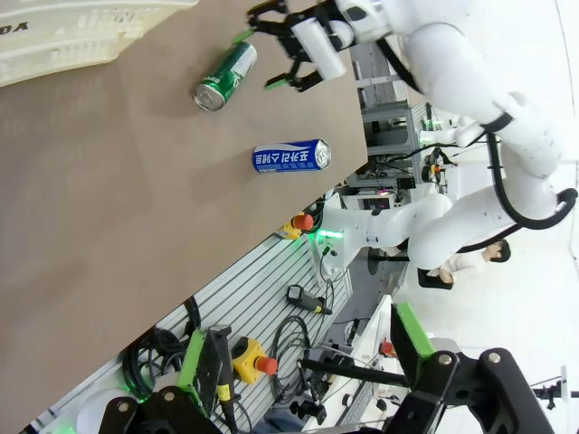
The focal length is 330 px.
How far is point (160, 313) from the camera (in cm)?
42.2
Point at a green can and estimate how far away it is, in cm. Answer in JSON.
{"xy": [224, 76], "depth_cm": 41.5}
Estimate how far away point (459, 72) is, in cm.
30.7
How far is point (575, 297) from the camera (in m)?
2.684
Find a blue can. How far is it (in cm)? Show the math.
Location: (289, 156)
Endpoints: (251, 162), (331, 153)
Span in the image = sqrt((331 - 251)^2 + (162 - 153)^2) = 81 px
Physical span: about 14.1 cm
Distance = focal length * physical span / span in the image = 330 * 14.1 / 81 = 57.4 cm
